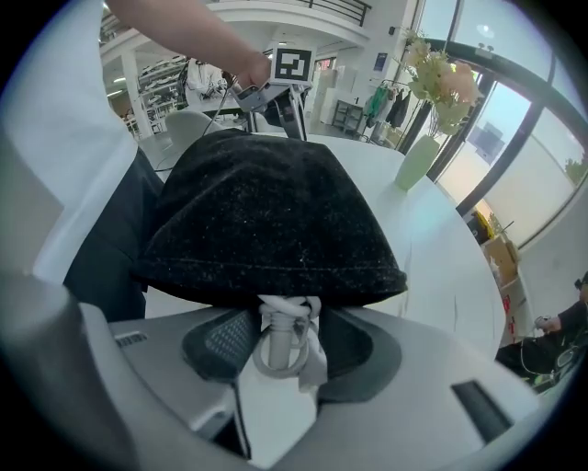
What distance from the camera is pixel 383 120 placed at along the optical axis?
207.7cm

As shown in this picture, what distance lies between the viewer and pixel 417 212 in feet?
0.732

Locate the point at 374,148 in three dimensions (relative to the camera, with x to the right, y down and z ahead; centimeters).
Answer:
(27.7, -27.7, 38.6)

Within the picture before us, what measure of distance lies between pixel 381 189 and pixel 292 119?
0.218 meters

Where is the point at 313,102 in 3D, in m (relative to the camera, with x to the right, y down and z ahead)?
(0.679, -4.040, 3.409)

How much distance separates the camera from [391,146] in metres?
2.376

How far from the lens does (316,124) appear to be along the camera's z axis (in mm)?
3109

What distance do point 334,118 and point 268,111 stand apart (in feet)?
13.570

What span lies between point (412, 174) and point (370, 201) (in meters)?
0.140

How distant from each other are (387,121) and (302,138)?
2992 mm

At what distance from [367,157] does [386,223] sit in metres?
0.242

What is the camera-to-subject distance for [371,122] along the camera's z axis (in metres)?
2.288

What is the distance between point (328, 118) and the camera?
3087 mm

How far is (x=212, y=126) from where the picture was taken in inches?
21.17

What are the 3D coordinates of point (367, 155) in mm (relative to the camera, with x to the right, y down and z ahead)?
(214, -212, 335)

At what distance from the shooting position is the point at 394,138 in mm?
2248

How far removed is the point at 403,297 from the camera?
0.414 feet
